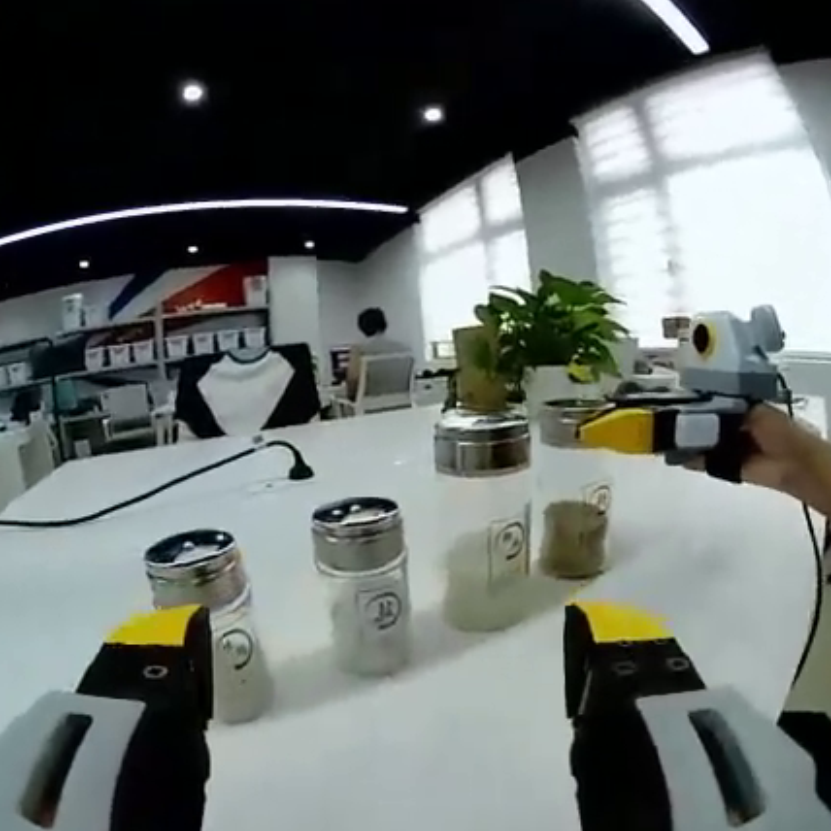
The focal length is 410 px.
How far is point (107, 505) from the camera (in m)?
0.489
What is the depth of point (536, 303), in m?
0.942
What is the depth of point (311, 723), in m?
0.153
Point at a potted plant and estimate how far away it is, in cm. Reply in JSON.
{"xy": [554, 336], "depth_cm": 86.3}
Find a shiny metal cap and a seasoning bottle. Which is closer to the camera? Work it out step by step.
Shiny metal cap: at (476, 443), depth ~ 20.5 cm
Seasoning bottle: at (360, 531), depth ~ 17.6 cm
Compare the depths: 17.6 < 20.5
Closer: seasoning bottle
